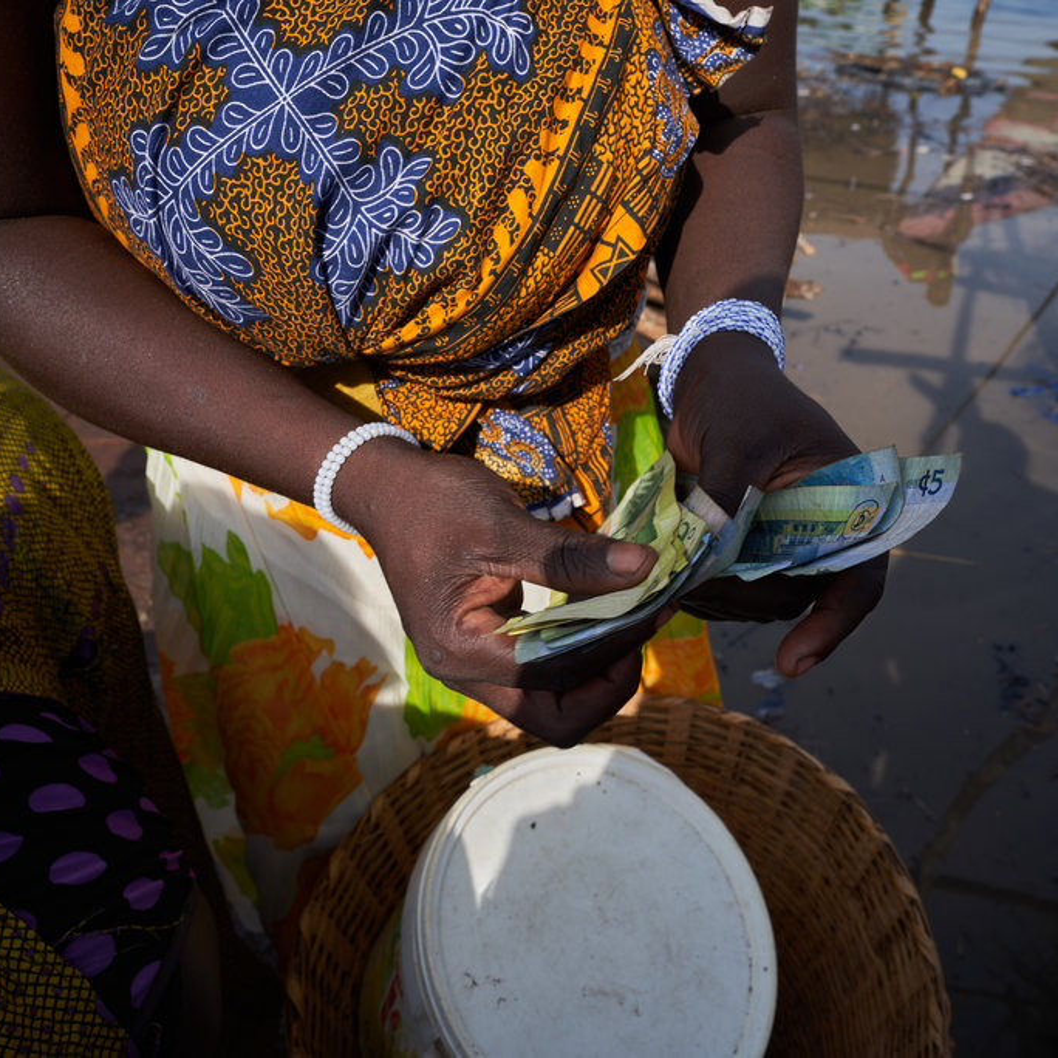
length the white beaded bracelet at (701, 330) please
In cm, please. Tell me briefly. The longest visible dimension of the white beaded bracelet at (701, 330) is 6.8 centimetres.
